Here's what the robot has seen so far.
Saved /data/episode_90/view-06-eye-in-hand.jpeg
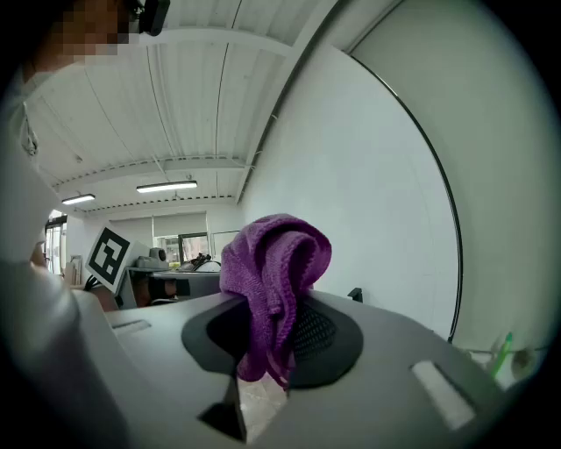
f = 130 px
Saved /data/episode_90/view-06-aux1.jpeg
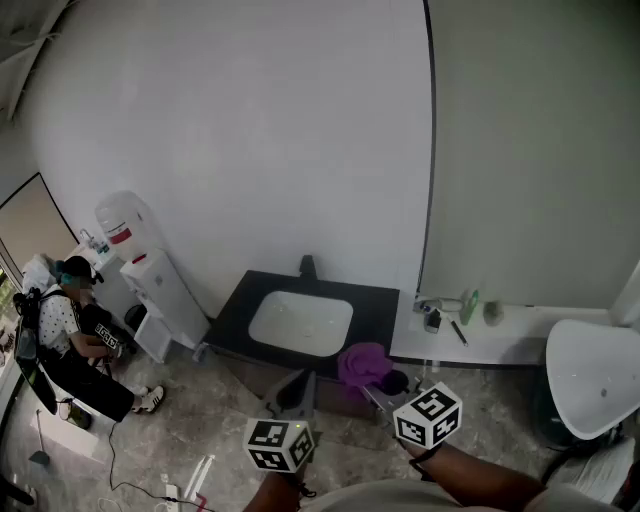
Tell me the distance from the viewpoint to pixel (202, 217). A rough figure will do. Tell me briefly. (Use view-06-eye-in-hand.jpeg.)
Estimated at 15 ft.
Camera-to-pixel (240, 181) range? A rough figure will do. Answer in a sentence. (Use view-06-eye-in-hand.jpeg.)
It's 11 ft away.
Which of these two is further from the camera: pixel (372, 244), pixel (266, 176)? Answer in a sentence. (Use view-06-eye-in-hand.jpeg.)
Pixel (266, 176) is deeper.
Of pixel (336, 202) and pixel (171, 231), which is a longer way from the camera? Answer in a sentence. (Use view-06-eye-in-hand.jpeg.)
Pixel (171, 231) is farther.
